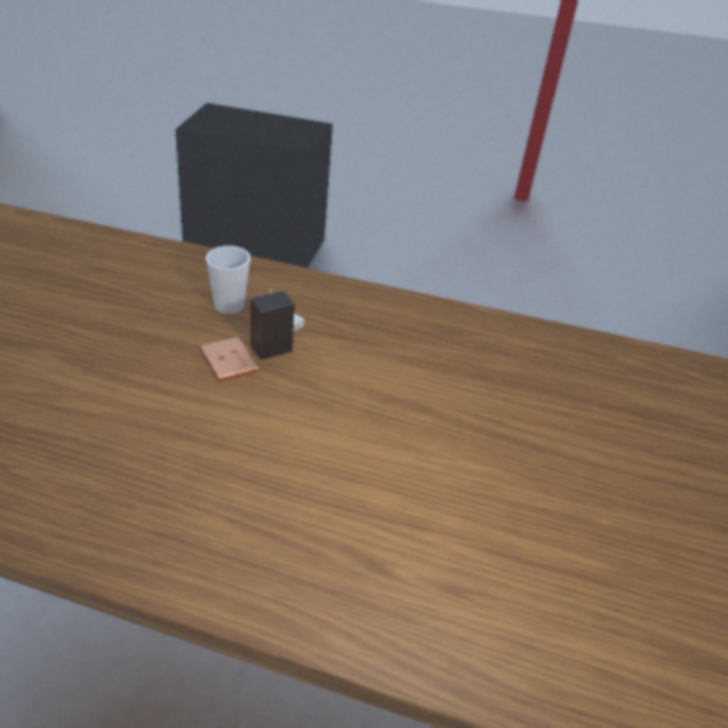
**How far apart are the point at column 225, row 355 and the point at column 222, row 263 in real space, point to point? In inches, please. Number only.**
6.9

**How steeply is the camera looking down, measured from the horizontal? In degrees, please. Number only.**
39

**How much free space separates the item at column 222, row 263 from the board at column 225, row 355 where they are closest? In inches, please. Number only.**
2.8

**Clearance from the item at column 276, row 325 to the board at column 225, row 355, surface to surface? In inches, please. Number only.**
0.5

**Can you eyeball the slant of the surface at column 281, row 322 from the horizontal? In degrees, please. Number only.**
90

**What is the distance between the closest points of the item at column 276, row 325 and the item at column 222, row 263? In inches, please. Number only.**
3.1

